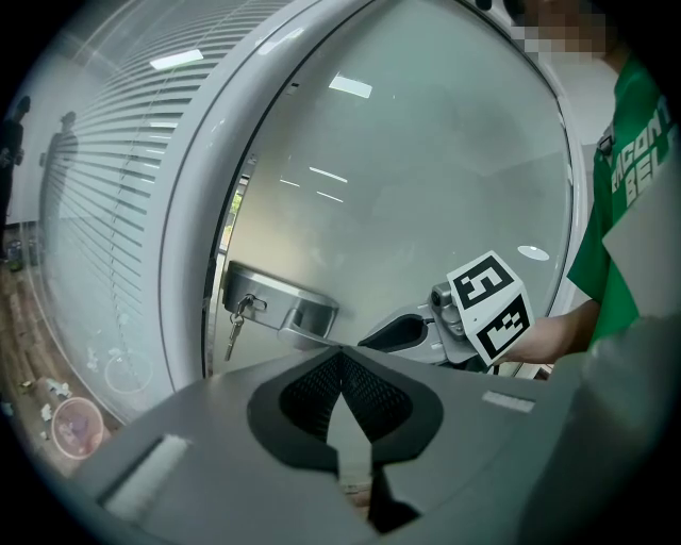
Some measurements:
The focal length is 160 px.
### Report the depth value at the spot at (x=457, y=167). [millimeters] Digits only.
171

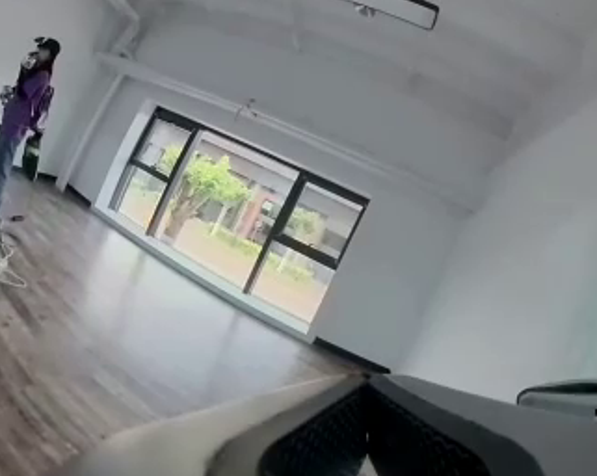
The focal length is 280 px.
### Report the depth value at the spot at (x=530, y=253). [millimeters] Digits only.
1295

